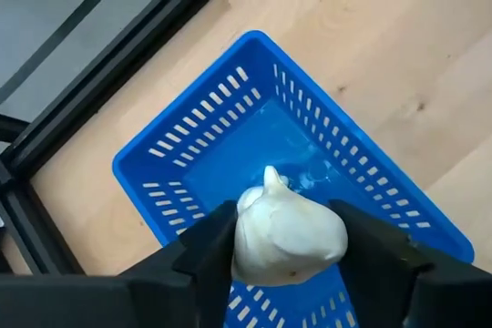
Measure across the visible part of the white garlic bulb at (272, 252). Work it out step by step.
Real size ≈ 3.2 cm
Opposite edges: (248, 285), (311, 200)
Size in the image = √((311 - 248)² + (285 - 200)²) = 106 px
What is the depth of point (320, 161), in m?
0.195
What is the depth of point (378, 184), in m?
0.156
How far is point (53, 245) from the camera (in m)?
0.223
